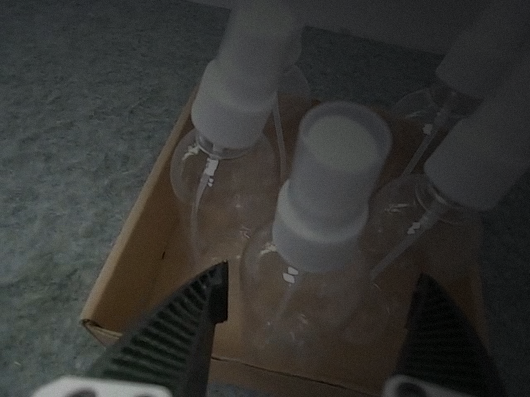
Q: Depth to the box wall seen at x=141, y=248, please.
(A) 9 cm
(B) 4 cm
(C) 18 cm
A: C
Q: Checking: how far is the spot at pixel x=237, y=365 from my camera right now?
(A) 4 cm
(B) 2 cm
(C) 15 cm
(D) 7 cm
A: C
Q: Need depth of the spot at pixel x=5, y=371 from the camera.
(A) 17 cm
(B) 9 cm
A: A
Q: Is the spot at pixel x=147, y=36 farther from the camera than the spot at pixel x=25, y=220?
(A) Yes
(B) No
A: A
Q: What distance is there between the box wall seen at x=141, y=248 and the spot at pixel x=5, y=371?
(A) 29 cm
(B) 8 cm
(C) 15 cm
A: B
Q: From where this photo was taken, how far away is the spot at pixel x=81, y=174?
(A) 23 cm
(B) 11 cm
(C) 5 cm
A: A
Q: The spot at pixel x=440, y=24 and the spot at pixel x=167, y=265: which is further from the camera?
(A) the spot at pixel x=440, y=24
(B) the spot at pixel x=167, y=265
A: A
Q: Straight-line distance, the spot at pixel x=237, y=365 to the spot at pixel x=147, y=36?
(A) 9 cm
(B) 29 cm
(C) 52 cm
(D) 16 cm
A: B
